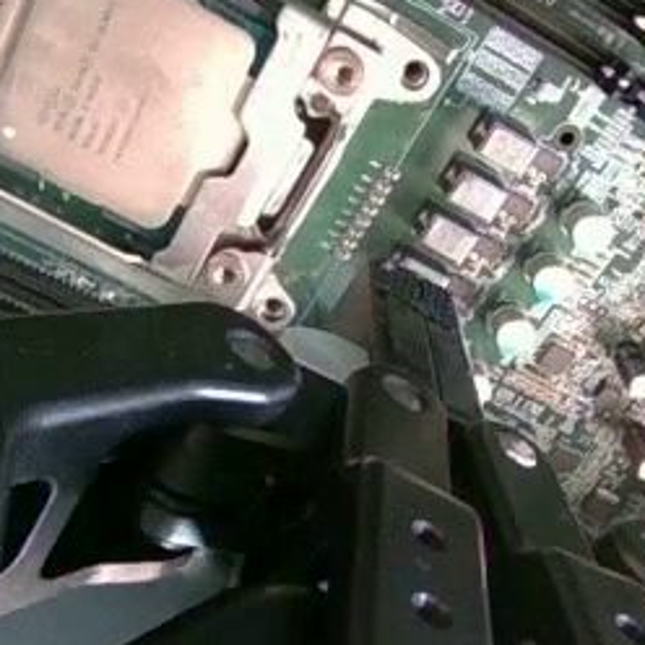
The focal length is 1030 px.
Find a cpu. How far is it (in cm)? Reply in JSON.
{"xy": [113, 66], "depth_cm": 18.5}
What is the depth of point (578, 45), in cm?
18.7
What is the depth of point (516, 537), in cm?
11.0
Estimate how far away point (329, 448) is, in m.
0.117
